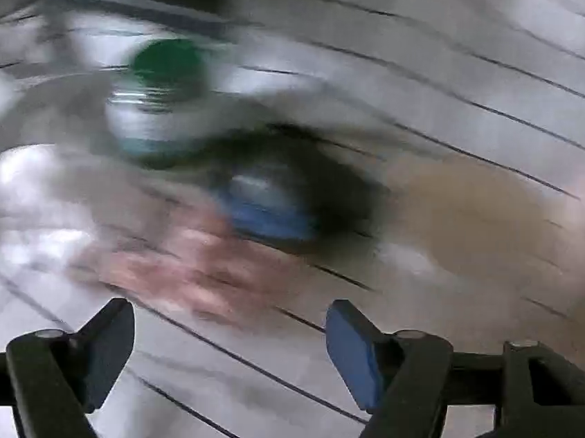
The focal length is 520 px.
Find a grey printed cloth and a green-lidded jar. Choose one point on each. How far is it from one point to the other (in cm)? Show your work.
Grey printed cloth: pixel (392, 32), depth ≈ 35.4 cm
Green-lidded jar: pixel (160, 109), depth ≈ 32.6 cm
Gap in the image plane ≈ 17.5 cm
Depth gap = 35.4 − 32.6 = 2.8 cm
Distance = √(gap in the image plane² + depth gap²) = √(17.5² + 2.8²) = 17.7 cm
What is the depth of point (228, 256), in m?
0.29
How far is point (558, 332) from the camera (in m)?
0.25
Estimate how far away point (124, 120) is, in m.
0.34
